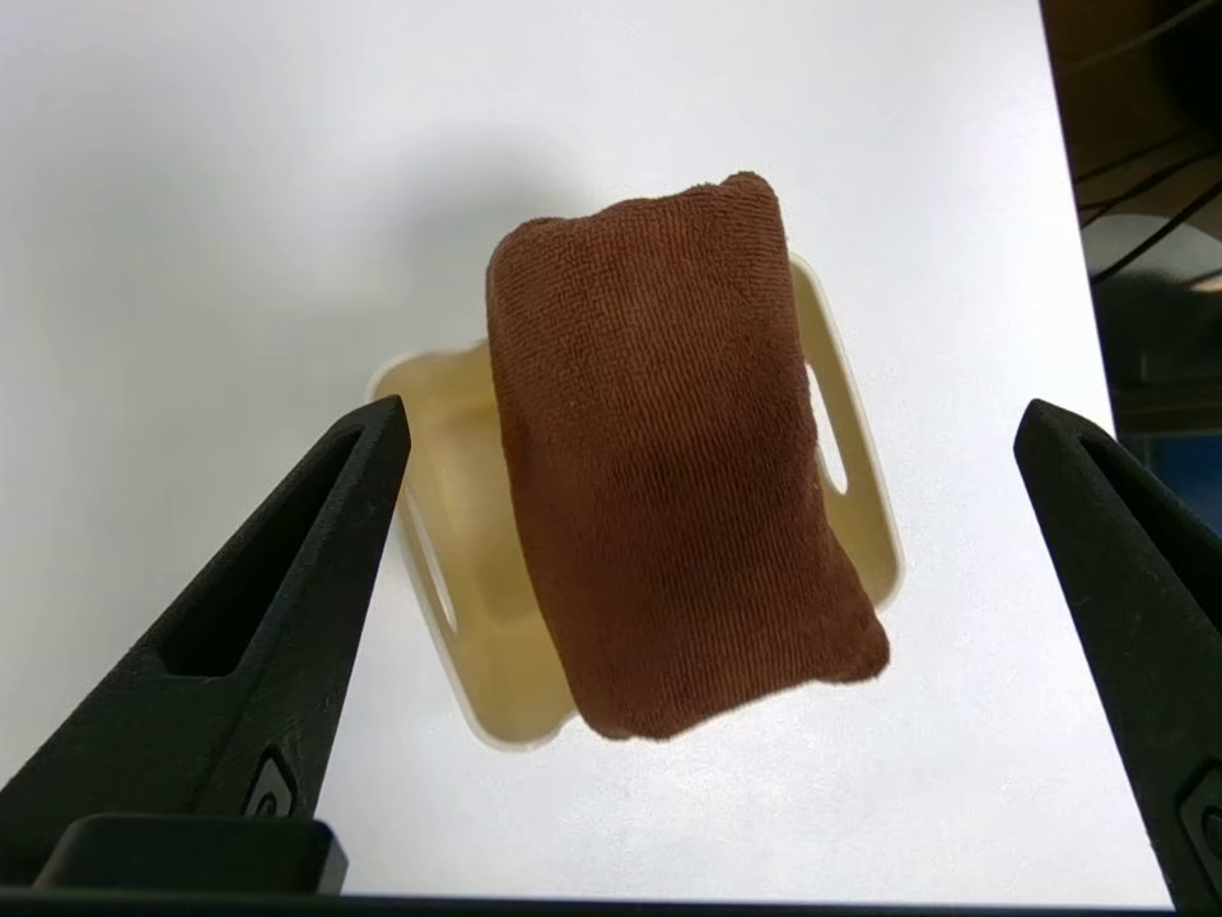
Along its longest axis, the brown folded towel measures 0.11m.
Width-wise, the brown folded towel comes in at 0.07m.
